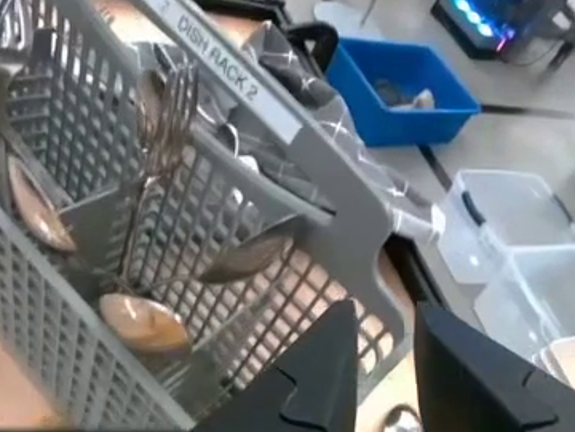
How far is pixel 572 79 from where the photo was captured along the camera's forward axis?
11.179 ft

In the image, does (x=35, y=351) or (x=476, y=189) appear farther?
(x=476, y=189)

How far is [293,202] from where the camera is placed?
22.6cm

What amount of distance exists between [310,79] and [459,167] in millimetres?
1878

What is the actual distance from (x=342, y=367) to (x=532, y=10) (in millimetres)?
3333

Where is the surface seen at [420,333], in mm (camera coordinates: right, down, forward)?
(24, 21, 90)

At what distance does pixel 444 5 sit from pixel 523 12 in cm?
46.6

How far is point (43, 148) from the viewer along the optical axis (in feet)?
1.076

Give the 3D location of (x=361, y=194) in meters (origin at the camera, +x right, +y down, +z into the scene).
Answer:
(0.031, -0.009, 0.212)

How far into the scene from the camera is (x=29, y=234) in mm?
267

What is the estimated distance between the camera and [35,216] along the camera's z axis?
256 millimetres

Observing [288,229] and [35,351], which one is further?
[35,351]

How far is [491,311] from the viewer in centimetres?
164.1

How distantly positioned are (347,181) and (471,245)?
1.583m

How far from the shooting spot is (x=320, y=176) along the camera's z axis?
0.716ft

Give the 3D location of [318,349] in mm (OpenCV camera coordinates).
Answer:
(5, 20, 77)

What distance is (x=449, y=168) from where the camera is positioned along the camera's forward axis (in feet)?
7.121

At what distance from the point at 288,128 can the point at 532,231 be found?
1686mm

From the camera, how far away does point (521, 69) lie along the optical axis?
317.3 cm

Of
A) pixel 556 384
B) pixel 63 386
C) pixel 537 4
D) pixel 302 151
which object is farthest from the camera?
pixel 537 4

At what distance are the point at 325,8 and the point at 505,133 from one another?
1.106 m

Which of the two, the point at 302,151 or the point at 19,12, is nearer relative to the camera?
the point at 302,151

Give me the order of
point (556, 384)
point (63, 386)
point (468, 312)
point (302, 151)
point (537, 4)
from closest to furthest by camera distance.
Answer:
point (556, 384) → point (302, 151) → point (63, 386) → point (468, 312) → point (537, 4)
